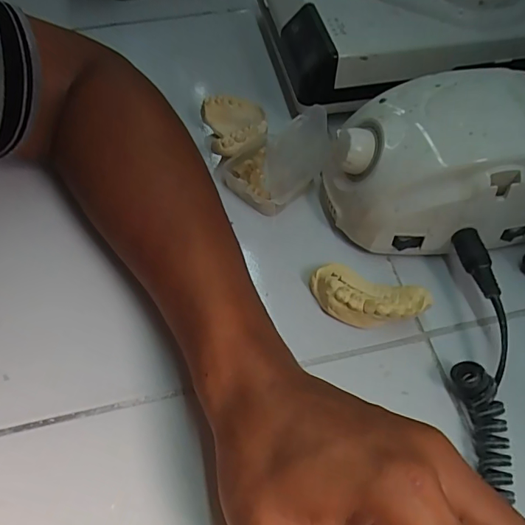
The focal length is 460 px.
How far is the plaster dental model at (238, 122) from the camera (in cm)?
34.9
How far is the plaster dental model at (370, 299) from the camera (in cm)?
28.2
